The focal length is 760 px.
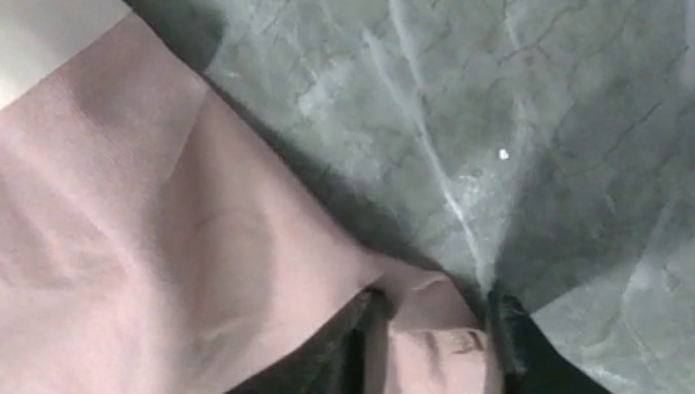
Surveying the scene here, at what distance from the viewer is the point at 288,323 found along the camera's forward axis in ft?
0.539

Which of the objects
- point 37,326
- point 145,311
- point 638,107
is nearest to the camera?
point 638,107

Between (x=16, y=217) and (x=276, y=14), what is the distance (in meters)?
0.072

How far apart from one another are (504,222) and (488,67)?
0.103 feet

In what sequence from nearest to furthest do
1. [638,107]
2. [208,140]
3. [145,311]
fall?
1. [638,107]
2. [208,140]
3. [145,311]

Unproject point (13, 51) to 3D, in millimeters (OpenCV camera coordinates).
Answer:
(-45, -20, 113)

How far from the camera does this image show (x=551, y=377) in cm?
9.4

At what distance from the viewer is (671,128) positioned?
11.4 cm

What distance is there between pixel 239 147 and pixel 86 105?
0.027m

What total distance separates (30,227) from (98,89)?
51mm

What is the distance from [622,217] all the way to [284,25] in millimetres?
65

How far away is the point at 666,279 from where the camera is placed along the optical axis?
5.25 inches

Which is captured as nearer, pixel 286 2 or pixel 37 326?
pixel 286 2

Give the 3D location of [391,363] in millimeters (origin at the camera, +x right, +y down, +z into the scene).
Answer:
(10, 37, 170)

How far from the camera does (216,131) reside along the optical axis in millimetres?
135

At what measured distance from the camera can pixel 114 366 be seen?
184 millimetres

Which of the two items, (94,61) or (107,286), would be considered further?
(107,286)

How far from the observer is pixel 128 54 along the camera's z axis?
122mm

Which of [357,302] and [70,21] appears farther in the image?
[357,302]

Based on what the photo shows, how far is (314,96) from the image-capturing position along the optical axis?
12.9 cm

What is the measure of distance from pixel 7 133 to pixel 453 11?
6.9 centimetres

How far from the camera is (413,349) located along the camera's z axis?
0.166 m

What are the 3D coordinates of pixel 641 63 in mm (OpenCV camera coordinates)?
(44, -20, 109)
